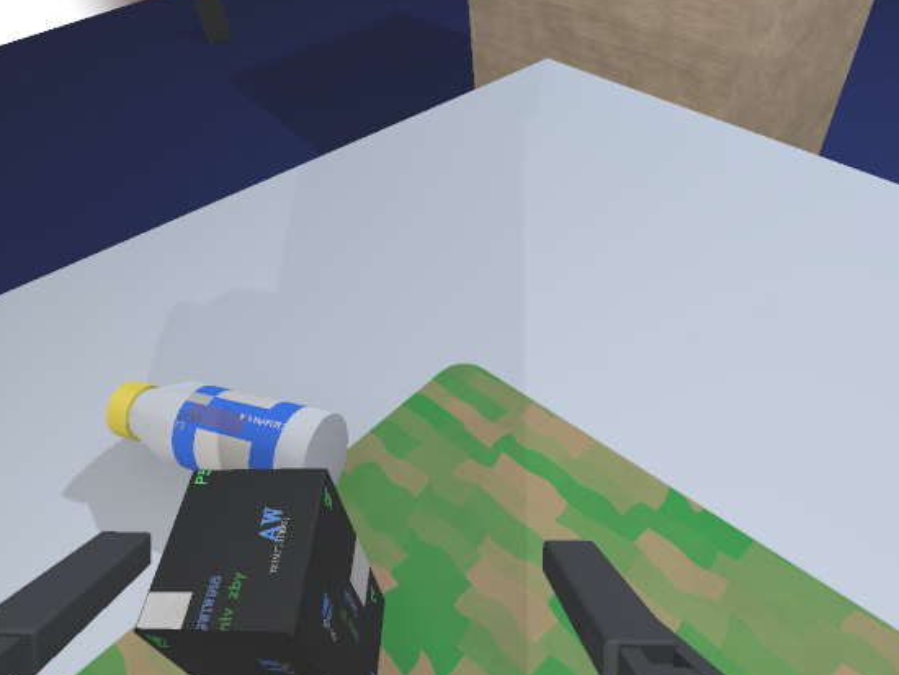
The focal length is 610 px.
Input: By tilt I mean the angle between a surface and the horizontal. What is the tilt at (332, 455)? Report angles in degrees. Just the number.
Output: 90
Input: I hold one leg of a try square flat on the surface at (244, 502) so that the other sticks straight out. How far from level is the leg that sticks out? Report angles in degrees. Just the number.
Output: 90
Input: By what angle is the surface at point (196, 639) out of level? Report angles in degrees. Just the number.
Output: 88
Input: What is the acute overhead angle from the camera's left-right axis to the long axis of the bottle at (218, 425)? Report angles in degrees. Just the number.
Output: 18
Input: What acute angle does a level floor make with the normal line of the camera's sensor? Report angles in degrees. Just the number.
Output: 45
